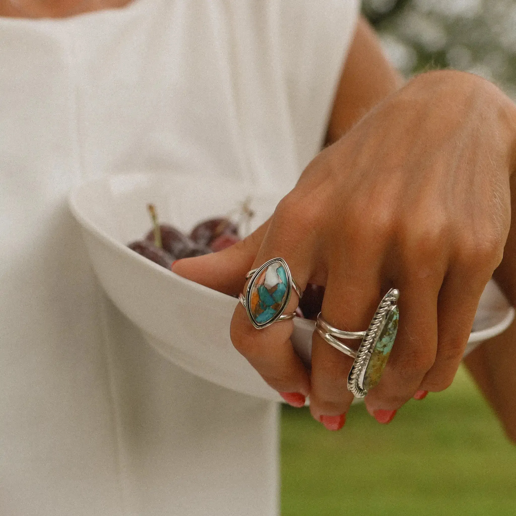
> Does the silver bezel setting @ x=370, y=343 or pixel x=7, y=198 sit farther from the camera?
pixel x=7, y=198
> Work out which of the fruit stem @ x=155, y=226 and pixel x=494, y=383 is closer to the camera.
fruit stem @ x=155, y=226
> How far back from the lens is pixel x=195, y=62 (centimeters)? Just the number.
43.2
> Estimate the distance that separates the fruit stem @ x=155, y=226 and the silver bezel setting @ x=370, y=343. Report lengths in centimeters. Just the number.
14.4
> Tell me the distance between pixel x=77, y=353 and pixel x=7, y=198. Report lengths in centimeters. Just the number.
7.5
